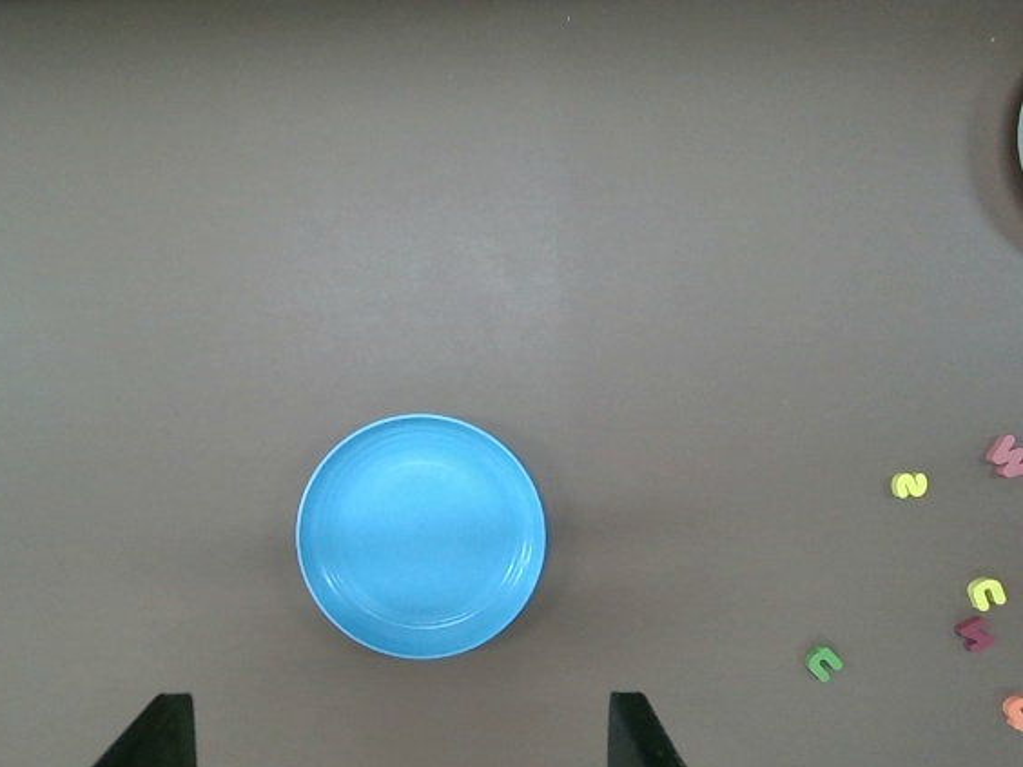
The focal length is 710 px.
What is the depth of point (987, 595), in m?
0.577
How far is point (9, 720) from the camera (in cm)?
60.1
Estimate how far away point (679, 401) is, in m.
0.568
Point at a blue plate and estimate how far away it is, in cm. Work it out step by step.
Pixel: (419, 515)
Edge pixels: (334, 449), (508, 623)
Size in the image = sqrt((508 - 334)^2 + (623 - 449)^2) = 246 px
Real size: about 19.7 cm
Depth = focal length * real size / size in the image = 710 * 19.7 / 246 = 56.9 cm
